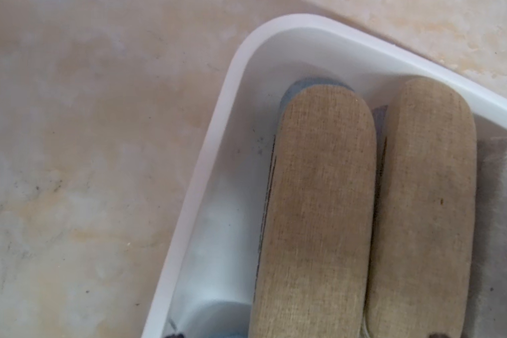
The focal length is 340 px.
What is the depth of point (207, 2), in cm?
25.6
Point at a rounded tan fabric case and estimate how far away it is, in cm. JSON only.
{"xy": [316, 230], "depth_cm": 17.3}
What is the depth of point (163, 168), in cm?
22.6
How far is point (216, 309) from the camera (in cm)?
21.9
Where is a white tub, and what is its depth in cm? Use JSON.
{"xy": [300, 46], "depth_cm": 20.9}
